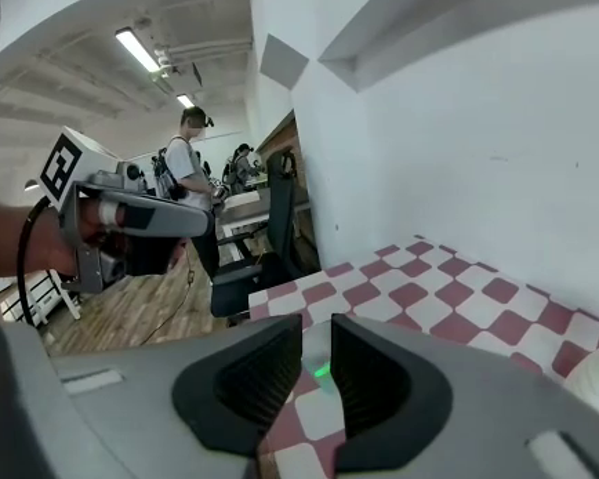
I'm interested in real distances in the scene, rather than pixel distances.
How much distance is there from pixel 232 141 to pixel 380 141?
17.265 ft

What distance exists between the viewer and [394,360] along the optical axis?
6.8 cm

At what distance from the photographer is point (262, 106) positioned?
254.1cm

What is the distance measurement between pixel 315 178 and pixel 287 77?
1.841 ft

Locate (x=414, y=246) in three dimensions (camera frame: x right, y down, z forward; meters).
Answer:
(0.379, 0.029, 0.630)

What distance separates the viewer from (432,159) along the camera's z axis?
51.7 centimetres

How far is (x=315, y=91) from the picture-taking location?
725mm

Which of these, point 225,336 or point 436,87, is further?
point 436,87

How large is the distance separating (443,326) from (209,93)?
19.614 ft

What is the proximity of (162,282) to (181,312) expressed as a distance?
2.970 feet

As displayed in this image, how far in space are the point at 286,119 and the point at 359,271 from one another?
1649 mm

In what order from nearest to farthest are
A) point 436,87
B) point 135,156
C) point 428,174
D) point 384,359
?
point 384,359
point 436,87
point 428,174
point 135,156

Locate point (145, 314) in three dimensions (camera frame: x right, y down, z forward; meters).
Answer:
(-1.550, 0.773, 1.863)

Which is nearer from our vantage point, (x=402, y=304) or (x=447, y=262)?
(x=402, y=304)

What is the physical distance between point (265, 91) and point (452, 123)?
241.6cm

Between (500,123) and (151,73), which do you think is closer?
(500,123)

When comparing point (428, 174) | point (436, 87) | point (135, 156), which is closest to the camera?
point (436, 87)

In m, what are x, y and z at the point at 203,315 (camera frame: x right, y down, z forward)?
(-0.838, 0.668, 1.744)

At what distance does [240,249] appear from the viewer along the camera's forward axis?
155.0 centimetres

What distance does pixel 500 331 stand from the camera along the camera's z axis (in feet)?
0.908

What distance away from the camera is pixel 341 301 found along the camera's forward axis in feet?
1.618

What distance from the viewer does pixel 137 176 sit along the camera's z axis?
0.218 m

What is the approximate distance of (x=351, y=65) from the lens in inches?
27.22
